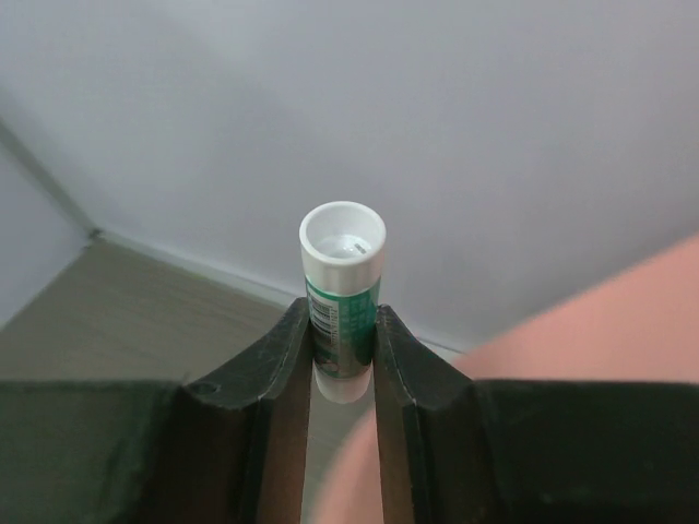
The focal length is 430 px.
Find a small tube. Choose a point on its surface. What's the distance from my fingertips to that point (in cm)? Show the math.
Where the fingertips would meet: at (343, 313), depth ~ 14.9 cm
Small tube: at (341, 234), depth ~ 10.5 cm
Forward = object depth - fingertip depth = 10.5 - 14.9 = -4.4 cm
Right of the fingertips ~ 0.0 cm
Down from the fingertips ~ -2.5 cm
Distance = sqrt(forward**2 + right**2 + down**2) = sqrt((-4.4)**2 + 0.0**2 + (-2.5)**2) = 5.1 cm
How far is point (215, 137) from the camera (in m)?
0.491
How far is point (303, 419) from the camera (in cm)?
11.0
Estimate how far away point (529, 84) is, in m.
0.286
